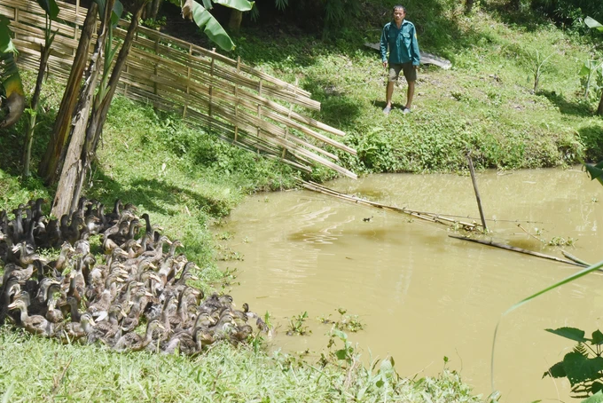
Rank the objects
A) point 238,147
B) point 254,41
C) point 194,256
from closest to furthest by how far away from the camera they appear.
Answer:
point 194,256 → point 238,147 → point 254,41

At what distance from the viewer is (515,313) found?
6.32m

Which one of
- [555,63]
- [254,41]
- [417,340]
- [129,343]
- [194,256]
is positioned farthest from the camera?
[555,63]

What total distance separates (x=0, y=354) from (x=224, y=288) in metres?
2.92

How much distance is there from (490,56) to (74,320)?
14.3 meters

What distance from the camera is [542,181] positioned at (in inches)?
463

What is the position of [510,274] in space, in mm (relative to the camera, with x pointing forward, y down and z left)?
(7349, 710, -2031)

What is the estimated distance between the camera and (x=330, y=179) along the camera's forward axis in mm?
10838

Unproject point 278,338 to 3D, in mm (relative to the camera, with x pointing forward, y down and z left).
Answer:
(5461, 1008, 176)

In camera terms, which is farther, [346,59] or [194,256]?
[346,59]

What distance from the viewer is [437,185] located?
1104 cm

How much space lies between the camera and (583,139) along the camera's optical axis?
524 inches

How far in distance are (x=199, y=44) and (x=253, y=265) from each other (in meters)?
7.44

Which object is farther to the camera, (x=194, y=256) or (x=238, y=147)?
(x=238, y=147)

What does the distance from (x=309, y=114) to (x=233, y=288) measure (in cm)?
587

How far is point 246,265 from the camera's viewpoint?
7.12 meters

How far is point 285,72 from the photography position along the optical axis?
13464 millimetres

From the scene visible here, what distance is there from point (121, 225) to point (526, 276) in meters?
3.90

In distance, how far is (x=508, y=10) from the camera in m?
20.0

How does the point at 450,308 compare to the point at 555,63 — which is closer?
the point at 450,308

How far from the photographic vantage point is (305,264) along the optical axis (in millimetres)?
7311

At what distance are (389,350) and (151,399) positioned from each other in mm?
2641

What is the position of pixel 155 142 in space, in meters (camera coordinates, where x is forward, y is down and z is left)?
(9.85, -0.80, 1.98)
